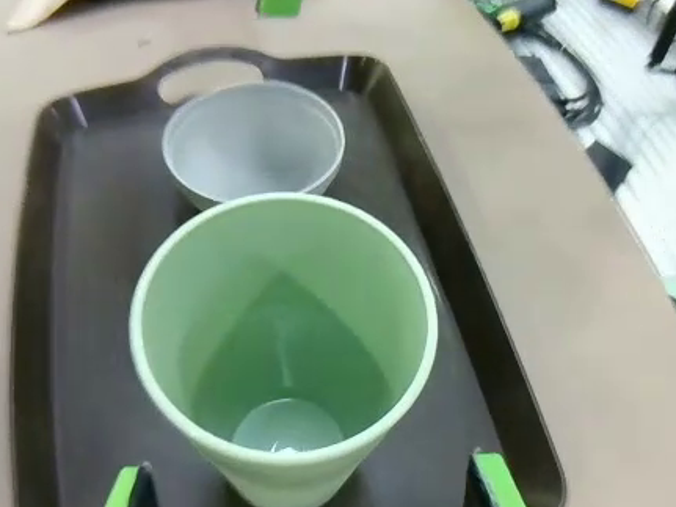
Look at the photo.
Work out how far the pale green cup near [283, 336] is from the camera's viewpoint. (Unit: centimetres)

24.9 cm

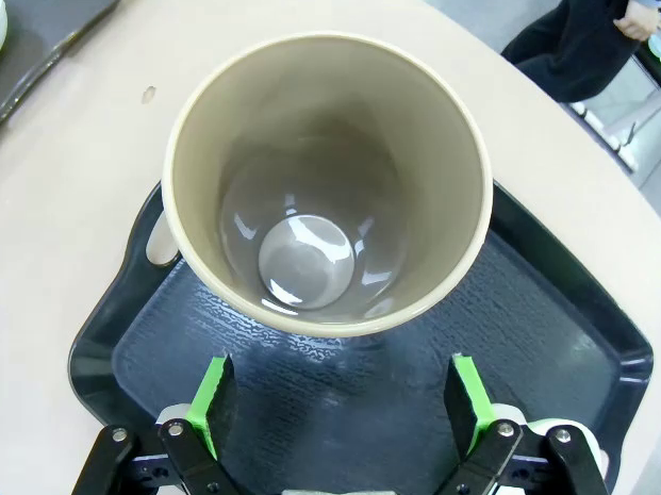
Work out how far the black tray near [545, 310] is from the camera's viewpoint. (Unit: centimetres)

26.6 cm

